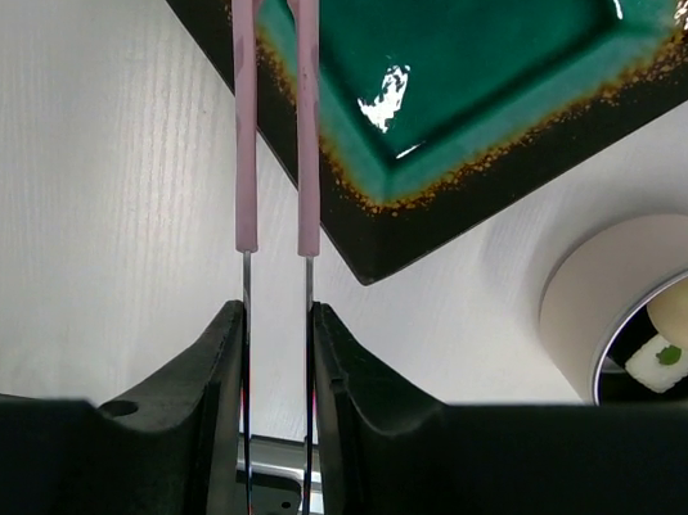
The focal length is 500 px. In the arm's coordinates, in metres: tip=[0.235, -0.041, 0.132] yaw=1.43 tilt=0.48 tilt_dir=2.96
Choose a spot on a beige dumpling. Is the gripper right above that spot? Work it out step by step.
Beige dumpling: at (674, 310)
Where the gripper would land: (280, 195)
Gap right in the image ≈ 0.194 m
Gap up in the image ≈ -0.043 m
Image right, in the arm's axes = (cos(yaw), sin(yaw)) = (cos(1.43), sin(1.43)) = (0.140, 0.990)
Image up, in the arm's axes = (-sin(yaw), cos(yaw)) = (-0.990, 0.140)
Move = gap right · image right + gap up · image up = 0.194 · (0.140, 0.990) + (-0.043) · (-0.990, 0.140) = (0.070, 0.186) m
New position = tip + move = (0.235, -0.041) + (0.070, 0.186) = (0.305, 0.145) m
Length of the move = √(0.070² + 0.186²) = 0.199 m
Lined up (within 0.02 m)? 0.199 ≥ 0.02, so no
